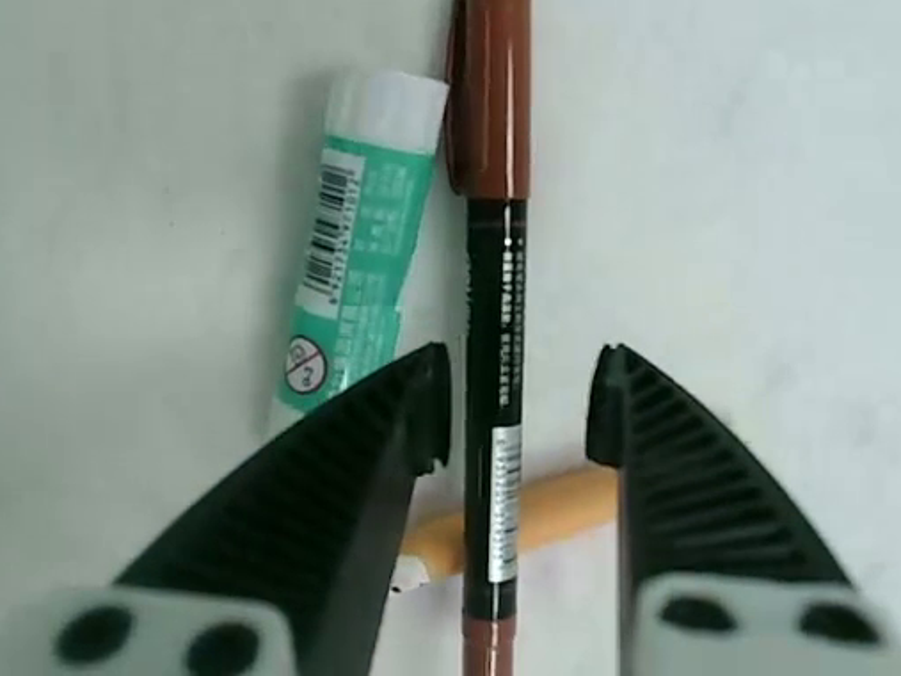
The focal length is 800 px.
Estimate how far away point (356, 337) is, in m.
0.141
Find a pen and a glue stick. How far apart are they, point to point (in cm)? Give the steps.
Pen: at (494, 230), depth ≈ 14.3 cm
Glue stick: at (350, 260), depth ≈ 13.8 cm
Offset in the image plane ≈ 2.5 cm
Depth offset = 14.3 - 13.8 = 0.5 cm
Total distance = √(offset in the image plane² + depth offset²) = √(2.5² + 0.5²) = 2.5 cm
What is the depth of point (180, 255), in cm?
15.9
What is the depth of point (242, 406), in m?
0.167
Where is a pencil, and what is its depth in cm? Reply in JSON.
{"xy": [553, 507], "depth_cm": 16.2}
